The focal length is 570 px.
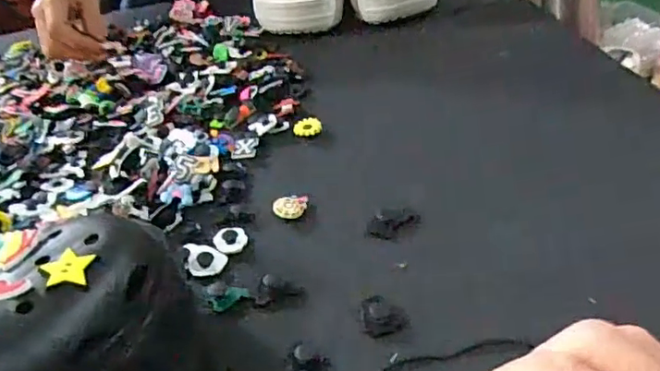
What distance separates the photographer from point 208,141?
0.504 meters

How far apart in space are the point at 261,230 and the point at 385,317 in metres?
0.121

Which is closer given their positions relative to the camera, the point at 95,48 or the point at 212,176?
the point at 212,176

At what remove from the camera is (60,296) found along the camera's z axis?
0.894 ft

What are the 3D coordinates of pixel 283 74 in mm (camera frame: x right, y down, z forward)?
(-48, -115, 592)

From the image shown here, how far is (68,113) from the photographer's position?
22.66 inches

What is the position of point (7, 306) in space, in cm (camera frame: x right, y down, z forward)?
(-14.7, 5.5, 26.2)

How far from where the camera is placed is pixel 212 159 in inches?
18.94

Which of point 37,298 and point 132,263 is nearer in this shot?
point 37,298

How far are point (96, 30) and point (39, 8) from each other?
0.196 feet

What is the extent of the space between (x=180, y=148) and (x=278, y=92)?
124 millimetres

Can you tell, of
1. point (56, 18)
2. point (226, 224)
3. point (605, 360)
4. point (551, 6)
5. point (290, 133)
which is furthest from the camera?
point (551, 6)

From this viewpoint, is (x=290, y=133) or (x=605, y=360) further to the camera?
(x=290, y=133)

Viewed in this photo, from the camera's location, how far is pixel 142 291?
0.994ft

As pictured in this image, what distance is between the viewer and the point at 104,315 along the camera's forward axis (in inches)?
11.10

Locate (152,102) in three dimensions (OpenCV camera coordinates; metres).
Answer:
(-0.173, -0.081, 0.561)

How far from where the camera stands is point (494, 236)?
0.404 m

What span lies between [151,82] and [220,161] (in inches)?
7.30

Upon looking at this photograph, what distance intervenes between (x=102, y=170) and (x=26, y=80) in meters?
0.229

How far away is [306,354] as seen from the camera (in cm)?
32.5

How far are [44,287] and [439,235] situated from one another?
0.252 m

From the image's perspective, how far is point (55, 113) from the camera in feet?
1.900

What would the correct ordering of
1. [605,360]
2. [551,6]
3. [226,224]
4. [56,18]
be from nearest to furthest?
[605,360] < [226,224] < [56,18] < [551,6]
